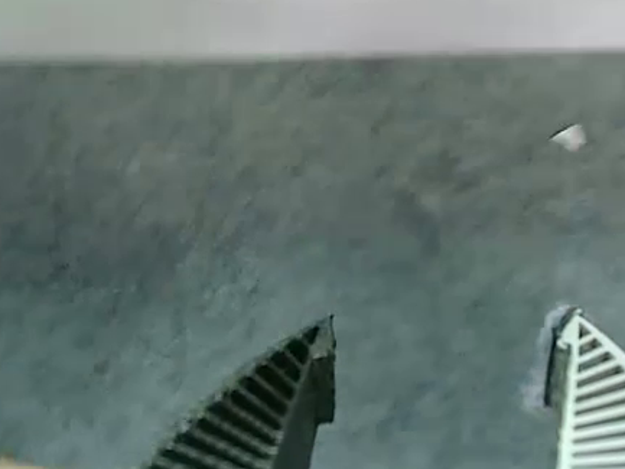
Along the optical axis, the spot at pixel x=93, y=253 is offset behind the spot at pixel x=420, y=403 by 4 centimetres.
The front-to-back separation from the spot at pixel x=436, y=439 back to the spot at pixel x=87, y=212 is 6 centimetres.
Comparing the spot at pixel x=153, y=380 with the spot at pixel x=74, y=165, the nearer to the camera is the spot at pixel x=153, y=380.
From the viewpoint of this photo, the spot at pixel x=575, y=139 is 29 centimetres away.
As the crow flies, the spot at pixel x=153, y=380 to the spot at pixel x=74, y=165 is 11 centimetres.
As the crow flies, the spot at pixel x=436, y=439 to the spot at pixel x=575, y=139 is 15 centimetres.
